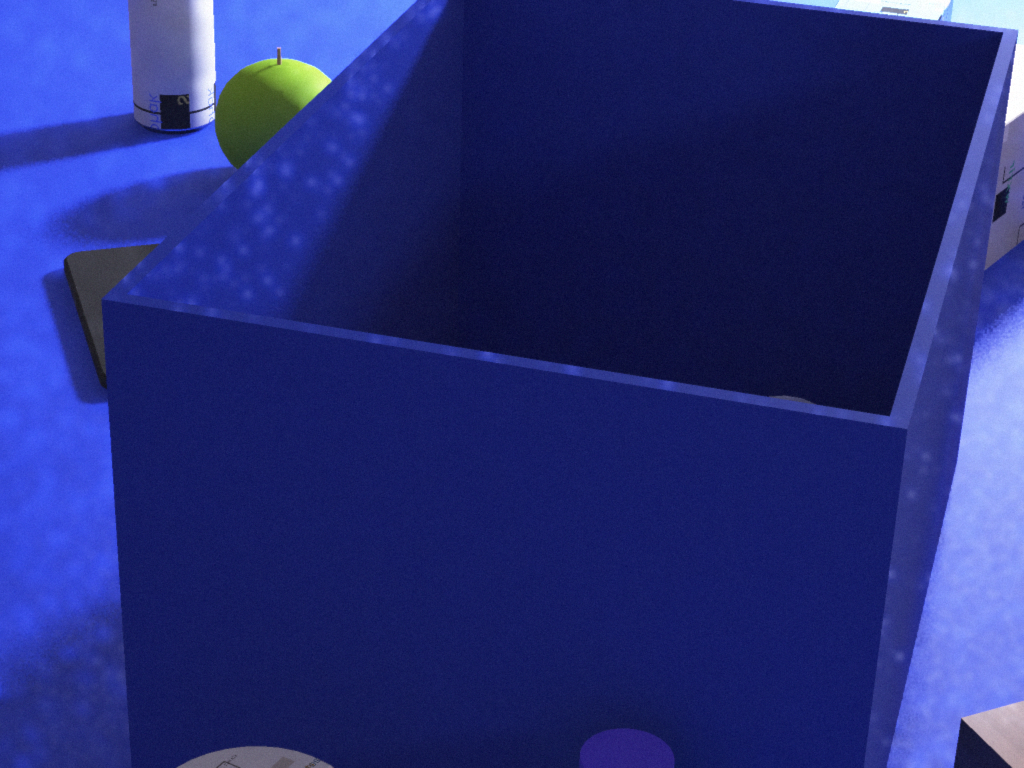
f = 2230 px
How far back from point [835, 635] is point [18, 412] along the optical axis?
403 mm
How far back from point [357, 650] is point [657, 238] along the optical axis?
316 mm
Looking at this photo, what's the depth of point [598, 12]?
1026 mm
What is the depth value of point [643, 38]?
1026 mm
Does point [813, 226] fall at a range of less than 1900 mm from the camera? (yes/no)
Yes
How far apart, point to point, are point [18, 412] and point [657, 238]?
326 mm
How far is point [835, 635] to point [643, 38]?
408 mm
